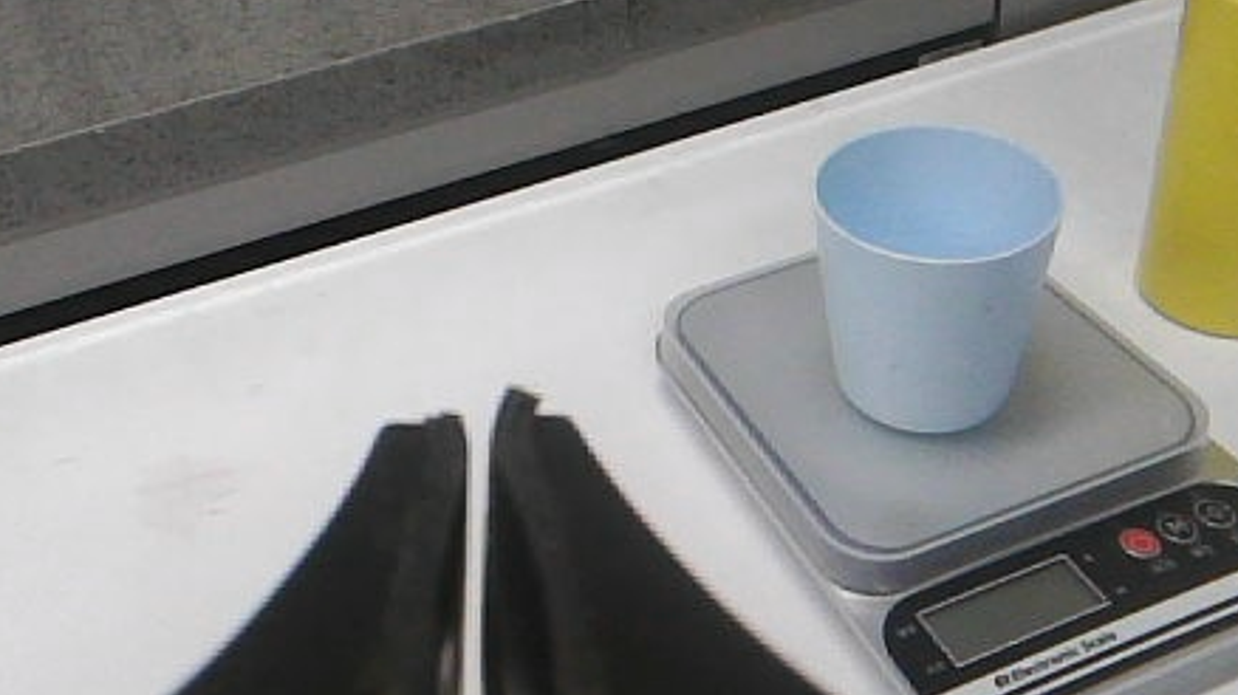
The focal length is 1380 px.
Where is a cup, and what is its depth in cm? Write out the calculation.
Location: (939, 221)
Edges: (938, 128), (938, 433)
Span in the image = 433 - 128 = 305 px
True span ≈ 10.1 cm
Distance from the camera = focal length × true span / span in the image = 1380 × 10.1 / 305 = 45.7 cm
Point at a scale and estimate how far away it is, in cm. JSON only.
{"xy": [1052, 569], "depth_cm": 43.4}
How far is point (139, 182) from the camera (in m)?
0.608
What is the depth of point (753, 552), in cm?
47.7
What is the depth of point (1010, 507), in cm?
43.8
